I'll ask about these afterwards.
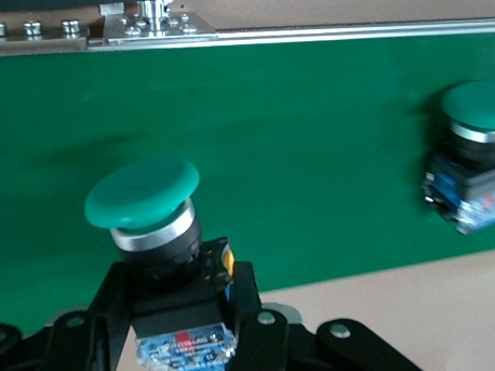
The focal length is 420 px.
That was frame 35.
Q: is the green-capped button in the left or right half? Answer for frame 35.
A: left
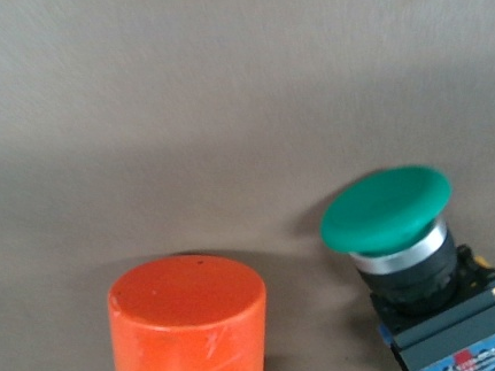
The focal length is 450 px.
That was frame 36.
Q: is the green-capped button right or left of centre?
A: right
